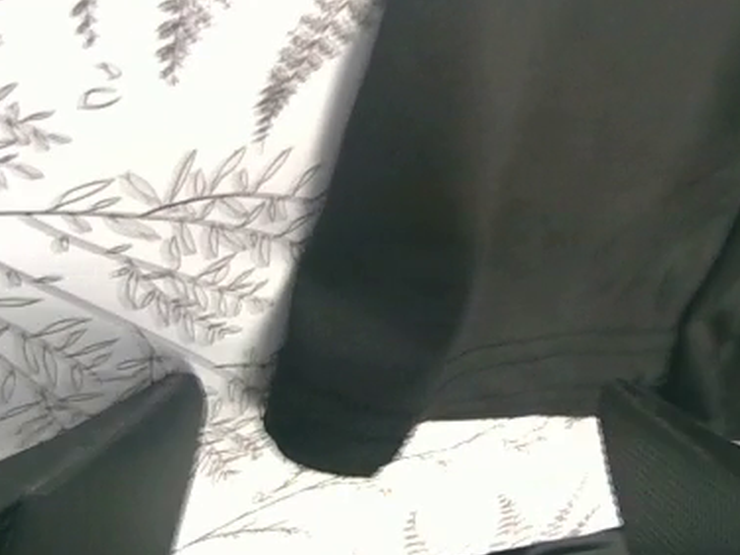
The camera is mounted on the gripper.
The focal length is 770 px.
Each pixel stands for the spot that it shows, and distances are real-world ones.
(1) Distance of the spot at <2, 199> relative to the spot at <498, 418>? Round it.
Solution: From the spot at <498, 418> to the spot at <2, 199> it is 0.14 m.
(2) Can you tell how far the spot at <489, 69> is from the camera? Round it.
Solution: In this image, the depth of the spot at <489, 69> is roughly 0.14 m.
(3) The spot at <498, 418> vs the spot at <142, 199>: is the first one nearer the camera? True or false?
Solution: false
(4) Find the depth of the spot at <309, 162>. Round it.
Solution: The spot at <309, 162> has a depth from the camera of 0.13 m.
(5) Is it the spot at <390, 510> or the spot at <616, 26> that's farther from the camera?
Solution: Of the spot at <390, 510> and the spot at <616, 26>, the more remote from the camera is the spot at <390, 510>.
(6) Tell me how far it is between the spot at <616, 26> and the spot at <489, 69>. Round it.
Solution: The segment joining the spot at <616, 26> and the spot at <489, 69> has a length of 0.03 m.
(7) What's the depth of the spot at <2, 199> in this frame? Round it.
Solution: The distance between the lens and the spot at <2, 199> is 0.11 m.
